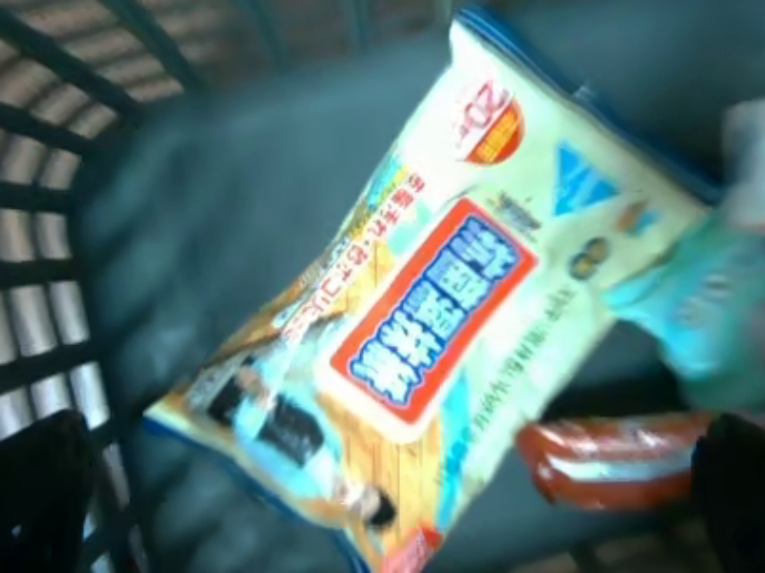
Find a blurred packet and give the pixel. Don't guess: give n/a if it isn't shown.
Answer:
(434, 296)
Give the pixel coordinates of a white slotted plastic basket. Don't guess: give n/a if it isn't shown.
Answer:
n/a
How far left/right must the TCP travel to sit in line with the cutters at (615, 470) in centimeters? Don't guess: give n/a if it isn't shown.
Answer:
n/a
